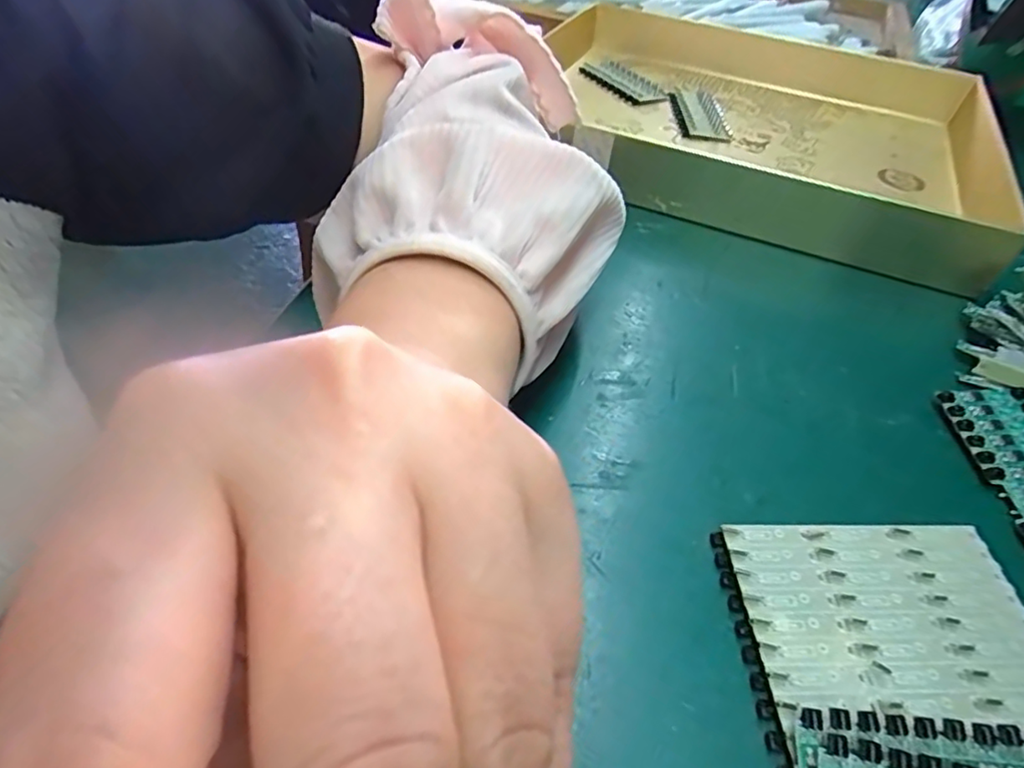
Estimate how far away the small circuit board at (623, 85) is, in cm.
49.5
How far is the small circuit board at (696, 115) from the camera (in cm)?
46.5
